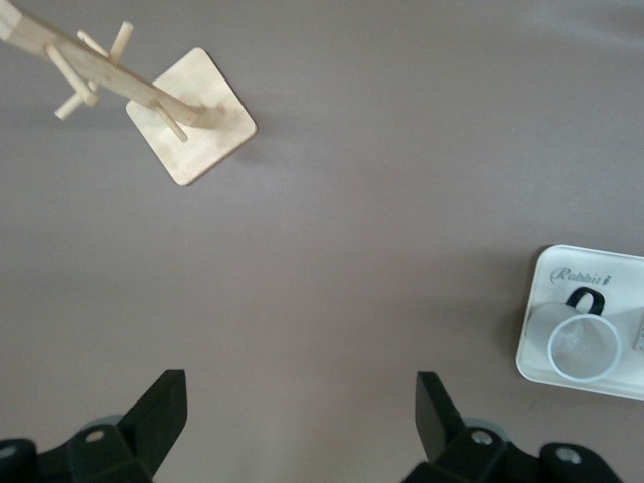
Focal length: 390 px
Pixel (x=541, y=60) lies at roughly 569 mm from the camera.
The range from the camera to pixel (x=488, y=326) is 619 mm.
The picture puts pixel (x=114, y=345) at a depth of 680 mm.
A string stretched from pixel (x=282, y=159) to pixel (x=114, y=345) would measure 439 mm.
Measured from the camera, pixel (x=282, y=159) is 621 mm away.
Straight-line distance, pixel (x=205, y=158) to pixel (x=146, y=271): 218 mm.
